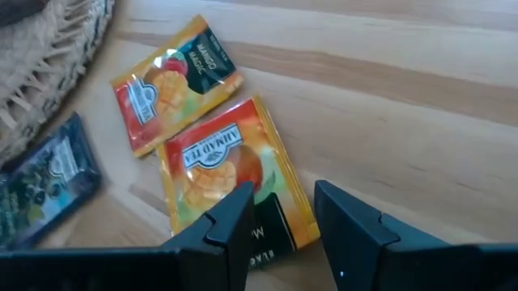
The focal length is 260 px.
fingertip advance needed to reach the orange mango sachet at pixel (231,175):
0.014 meters
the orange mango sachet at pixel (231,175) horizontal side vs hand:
left
